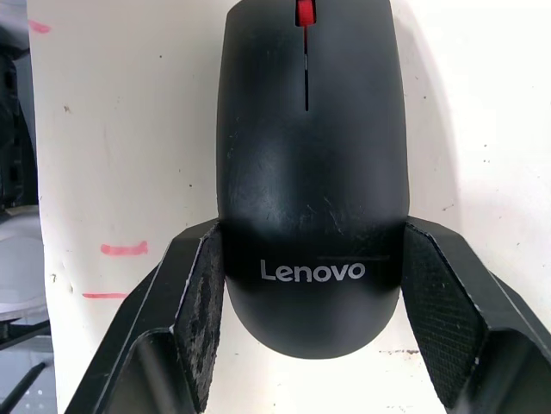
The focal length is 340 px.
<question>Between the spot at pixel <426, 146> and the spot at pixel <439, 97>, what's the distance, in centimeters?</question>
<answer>1.8cm</answer>
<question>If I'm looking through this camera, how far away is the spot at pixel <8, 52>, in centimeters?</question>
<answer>29.6cm</answer>
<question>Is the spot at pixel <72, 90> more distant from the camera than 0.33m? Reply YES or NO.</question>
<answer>NO</answer>
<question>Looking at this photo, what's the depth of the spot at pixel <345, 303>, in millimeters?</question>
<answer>84mm</answer>
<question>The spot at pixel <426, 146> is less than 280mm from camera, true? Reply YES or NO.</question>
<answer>YES</answer>
